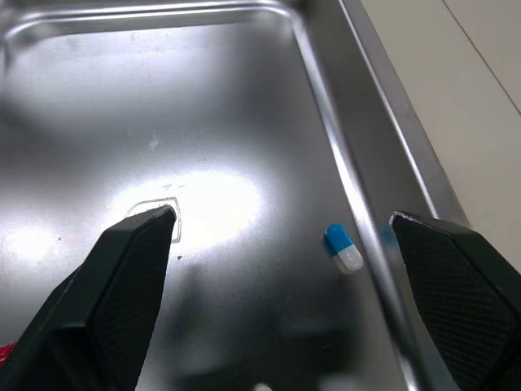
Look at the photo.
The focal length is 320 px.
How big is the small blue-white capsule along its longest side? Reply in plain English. The maximum extent of the small blue-white capsule is roughly 2 centimeters.
